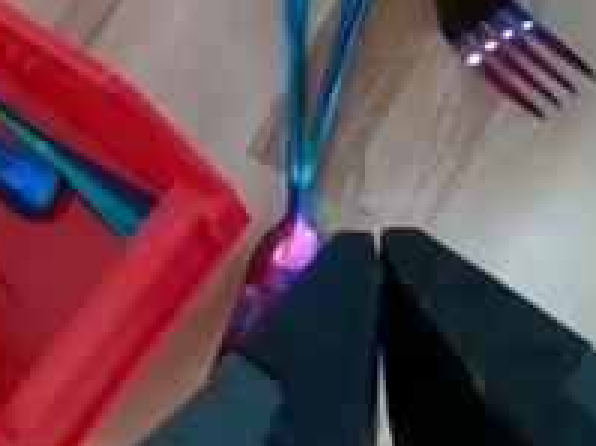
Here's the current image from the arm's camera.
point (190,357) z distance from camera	30 cm
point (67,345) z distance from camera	25 cm
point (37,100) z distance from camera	33 cm
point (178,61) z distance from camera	32 cm
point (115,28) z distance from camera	33 cm
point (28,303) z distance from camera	31 cm
